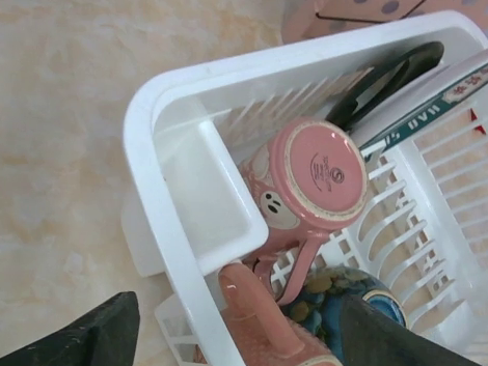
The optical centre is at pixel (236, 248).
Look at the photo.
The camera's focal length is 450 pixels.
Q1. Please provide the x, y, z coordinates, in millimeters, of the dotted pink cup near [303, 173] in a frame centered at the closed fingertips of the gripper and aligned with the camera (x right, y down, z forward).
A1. [47, -71, 162]

